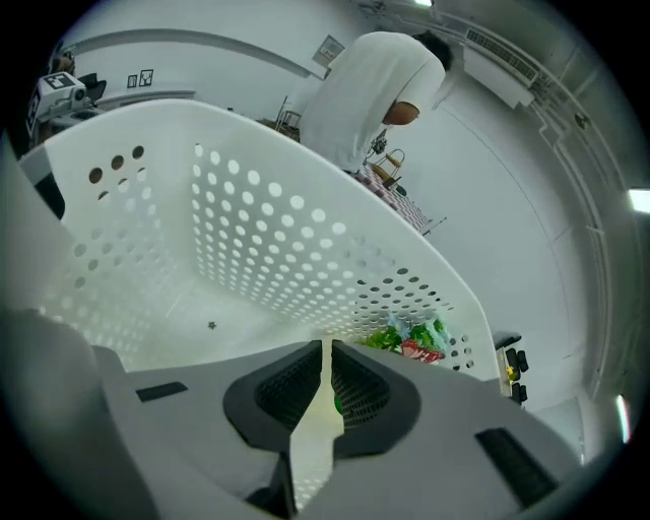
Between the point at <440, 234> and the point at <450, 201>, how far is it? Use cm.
My estimate is 52.7 cm.
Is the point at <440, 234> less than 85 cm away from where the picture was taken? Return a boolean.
false
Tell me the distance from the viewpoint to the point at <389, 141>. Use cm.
202.2 cm.
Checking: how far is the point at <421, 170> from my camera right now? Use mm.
1903 mm, roughly.
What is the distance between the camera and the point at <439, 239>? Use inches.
Roughly 83.1 in.
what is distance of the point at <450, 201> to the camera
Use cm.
Its depth is about 180.6 cm.
